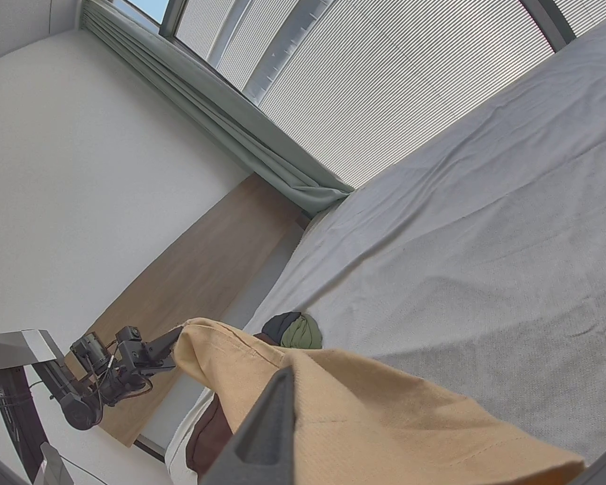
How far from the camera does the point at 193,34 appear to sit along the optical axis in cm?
115.2

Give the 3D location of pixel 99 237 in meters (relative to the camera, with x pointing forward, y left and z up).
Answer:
(0.877, 0.900, 0.019)

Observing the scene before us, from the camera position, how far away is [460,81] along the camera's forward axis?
841 mm

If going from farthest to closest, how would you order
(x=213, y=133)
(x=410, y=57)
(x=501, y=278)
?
(x=213, y=133) → (x=410, y=57) → (x=501, y=278)

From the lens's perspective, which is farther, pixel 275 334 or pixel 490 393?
pixel 275 334

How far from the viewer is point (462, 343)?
0.902 ft

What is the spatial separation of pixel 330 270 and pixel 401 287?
13.41 inches

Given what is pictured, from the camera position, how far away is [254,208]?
1374 mm

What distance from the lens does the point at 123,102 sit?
1179mm

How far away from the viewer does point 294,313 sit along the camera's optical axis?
67.7cm

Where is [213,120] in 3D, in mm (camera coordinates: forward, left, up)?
(1289, 526, 713)

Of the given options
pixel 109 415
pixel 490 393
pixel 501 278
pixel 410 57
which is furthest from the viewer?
pixel 410 57

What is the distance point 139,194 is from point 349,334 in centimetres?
116.7

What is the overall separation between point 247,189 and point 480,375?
137.1 cm

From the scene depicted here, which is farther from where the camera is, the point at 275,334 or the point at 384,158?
the point at 384,158

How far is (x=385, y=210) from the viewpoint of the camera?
79.6cm

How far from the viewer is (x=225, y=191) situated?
1369 mm

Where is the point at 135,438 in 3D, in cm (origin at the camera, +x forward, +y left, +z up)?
(62.3, 60.7, -71.5)

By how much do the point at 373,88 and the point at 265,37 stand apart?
2.066 feet

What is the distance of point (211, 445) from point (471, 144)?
42.09 inches

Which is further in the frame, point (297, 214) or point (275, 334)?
point (297, 214)

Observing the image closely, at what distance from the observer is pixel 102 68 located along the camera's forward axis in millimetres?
1154

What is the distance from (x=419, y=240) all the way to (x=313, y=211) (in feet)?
3.212
